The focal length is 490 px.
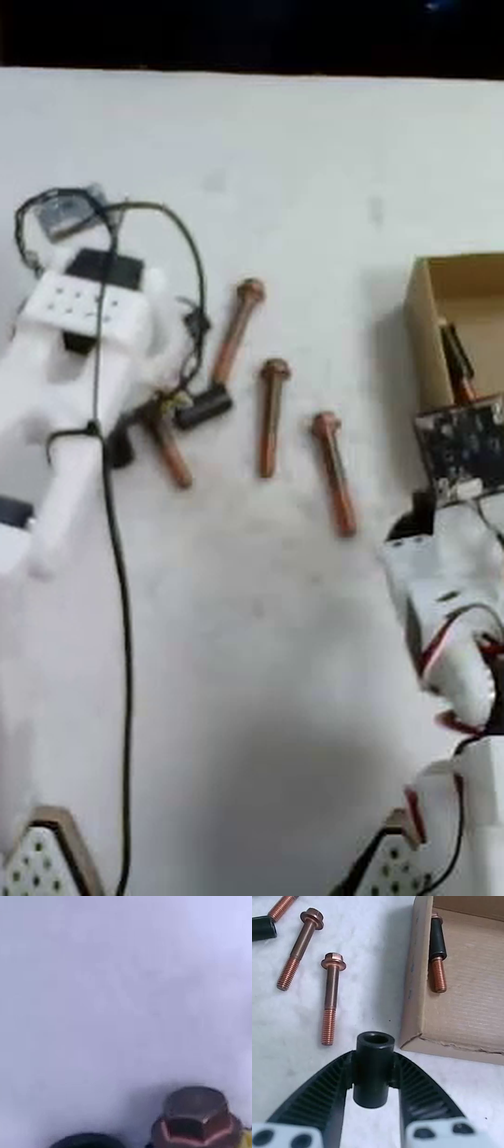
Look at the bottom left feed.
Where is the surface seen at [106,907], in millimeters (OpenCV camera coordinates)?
(-4, -25, 113)

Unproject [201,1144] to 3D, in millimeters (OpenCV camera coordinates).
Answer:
(16, 26, 103)

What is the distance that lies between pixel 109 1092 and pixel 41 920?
0.042 m

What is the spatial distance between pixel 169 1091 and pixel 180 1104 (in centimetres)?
1.3

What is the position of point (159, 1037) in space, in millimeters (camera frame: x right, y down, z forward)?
(8, 4, 118)

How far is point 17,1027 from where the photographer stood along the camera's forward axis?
0.120m

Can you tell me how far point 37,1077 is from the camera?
122mm

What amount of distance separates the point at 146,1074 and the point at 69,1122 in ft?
0.075

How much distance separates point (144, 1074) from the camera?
12.0cm

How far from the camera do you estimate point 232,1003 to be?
0.114 m

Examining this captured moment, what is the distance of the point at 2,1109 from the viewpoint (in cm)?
12.4

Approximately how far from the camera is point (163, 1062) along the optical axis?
119mm

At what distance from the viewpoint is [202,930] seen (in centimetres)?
11.2

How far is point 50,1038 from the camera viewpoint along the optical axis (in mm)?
120

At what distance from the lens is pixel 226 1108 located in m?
0.105

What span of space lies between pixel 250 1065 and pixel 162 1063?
22mm
